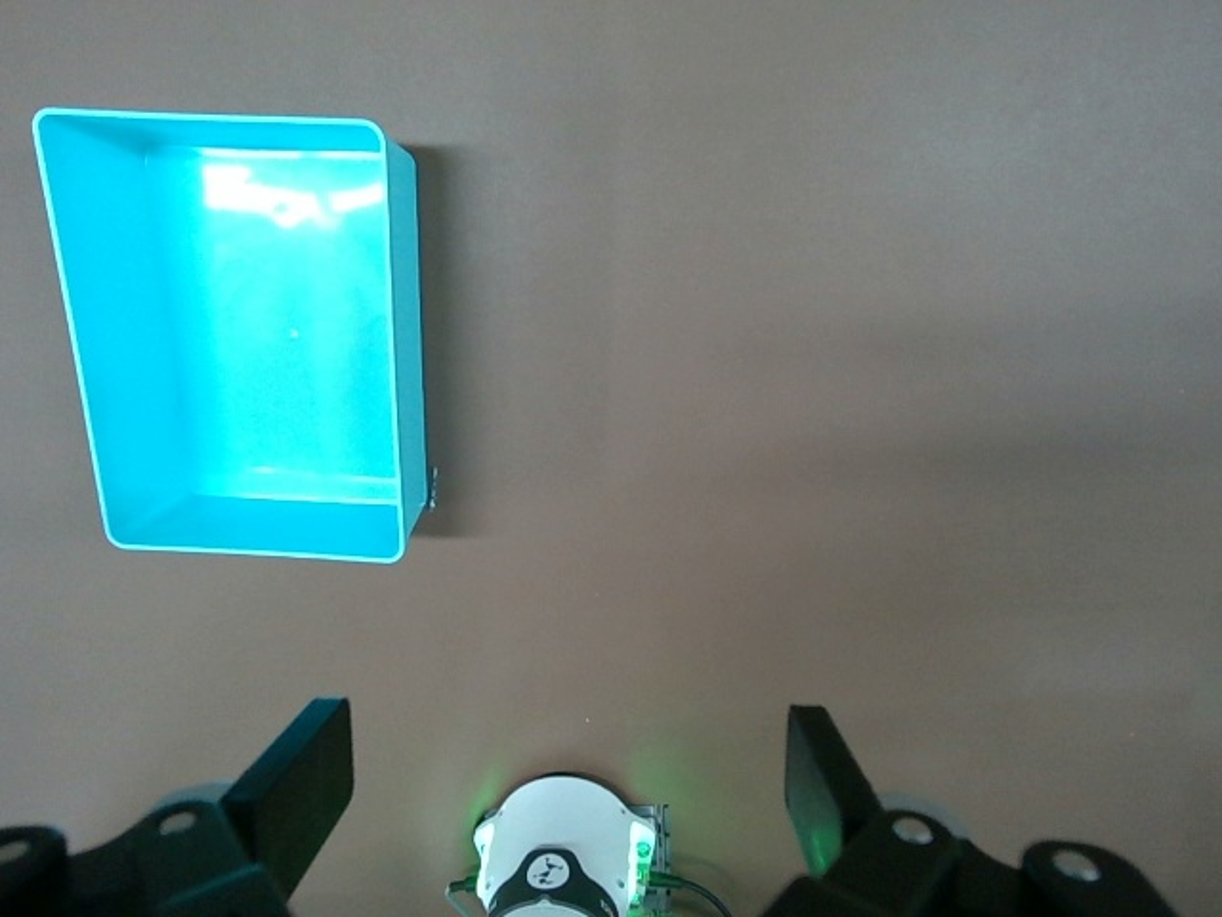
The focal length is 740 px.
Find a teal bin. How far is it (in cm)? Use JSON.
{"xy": [235, 249], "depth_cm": 61.3}
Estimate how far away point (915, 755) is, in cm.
73.7
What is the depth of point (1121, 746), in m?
0.729
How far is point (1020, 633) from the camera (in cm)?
69.5
